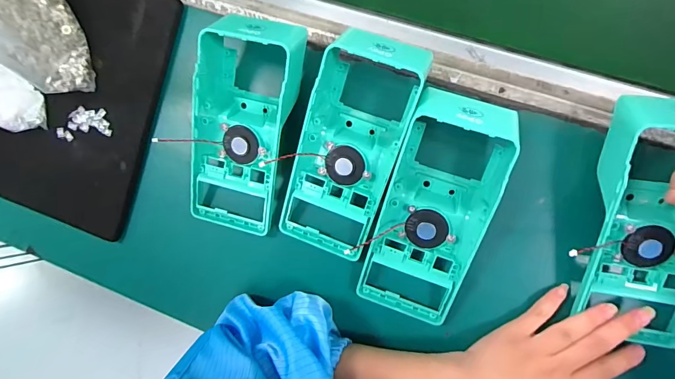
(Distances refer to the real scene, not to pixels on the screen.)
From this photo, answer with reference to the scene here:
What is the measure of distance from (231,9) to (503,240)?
1.096 ft

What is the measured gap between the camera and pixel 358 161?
1.050ft

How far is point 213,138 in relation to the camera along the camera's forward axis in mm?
350

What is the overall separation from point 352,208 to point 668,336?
27.2 centimetres

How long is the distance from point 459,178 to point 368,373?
0.587 ft

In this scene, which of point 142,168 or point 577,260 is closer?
point 577,260

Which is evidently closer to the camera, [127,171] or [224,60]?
[224,60]

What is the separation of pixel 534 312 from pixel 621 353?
2.80 inches

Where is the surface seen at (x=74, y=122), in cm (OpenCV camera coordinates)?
(-26.9, -6.9, 38.3)

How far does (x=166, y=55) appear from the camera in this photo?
374mm

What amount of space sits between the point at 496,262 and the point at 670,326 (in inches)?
5.39

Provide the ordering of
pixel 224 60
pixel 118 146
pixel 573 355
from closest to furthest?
pixel 573 355 < pixel 224 60 < pixel 118 146

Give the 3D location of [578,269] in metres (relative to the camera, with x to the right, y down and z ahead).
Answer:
(0.202, 0.067, 0.314)

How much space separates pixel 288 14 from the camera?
1.156ft

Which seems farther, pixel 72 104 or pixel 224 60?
pixel 72 104

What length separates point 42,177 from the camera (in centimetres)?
44.7

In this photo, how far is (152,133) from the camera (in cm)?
37.7

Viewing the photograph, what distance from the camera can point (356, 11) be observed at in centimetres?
35.3

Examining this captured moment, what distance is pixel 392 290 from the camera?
340 millimetres

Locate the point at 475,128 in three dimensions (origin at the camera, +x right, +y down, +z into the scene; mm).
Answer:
(101, -44, 273)

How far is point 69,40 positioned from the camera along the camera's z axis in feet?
1.195

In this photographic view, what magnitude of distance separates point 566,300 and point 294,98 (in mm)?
287

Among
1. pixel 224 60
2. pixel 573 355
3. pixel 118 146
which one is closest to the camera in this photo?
pixel 573 355
